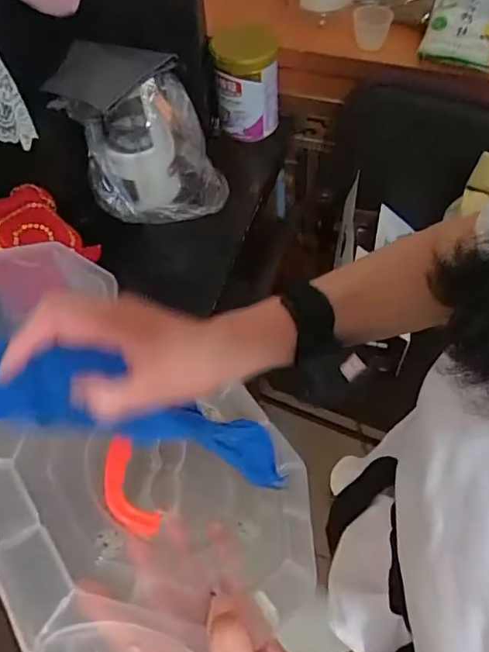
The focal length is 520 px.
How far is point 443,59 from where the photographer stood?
973mm

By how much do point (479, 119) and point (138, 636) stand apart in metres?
1.031

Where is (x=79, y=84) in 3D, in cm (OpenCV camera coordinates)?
(-26.0, -38.1, 80.6)

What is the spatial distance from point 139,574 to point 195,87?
3.154 feet

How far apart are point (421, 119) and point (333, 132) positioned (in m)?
0.267

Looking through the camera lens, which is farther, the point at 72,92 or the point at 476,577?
the point at 72,92

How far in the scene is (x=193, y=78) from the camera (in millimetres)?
1038

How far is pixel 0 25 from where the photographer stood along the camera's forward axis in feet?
2.915

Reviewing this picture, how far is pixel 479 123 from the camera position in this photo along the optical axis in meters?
0.988

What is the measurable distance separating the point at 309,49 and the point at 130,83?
44.1cm

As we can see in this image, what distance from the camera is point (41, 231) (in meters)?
0.914

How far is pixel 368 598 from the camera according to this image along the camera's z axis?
450 millimetres

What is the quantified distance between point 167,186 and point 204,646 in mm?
815

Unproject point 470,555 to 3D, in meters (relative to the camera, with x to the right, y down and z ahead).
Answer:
(0.121, 0.121, 0.287)

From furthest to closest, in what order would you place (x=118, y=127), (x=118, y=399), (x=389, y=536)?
(x=118, y=127) > (x=389, y=536) > (x=118, y=399)

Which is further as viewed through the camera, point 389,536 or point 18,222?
point 18,222

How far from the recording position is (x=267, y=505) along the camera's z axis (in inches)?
16.82

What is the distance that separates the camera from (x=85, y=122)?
0.840 m

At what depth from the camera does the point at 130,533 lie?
353 millimetres

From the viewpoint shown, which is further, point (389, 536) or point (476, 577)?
point (389, 536)

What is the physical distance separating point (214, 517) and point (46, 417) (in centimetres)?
14.2

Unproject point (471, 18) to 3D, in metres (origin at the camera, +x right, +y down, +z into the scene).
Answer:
(0.452, -0.610, 0.966)

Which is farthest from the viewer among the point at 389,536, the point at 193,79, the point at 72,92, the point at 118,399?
the point at 193,79
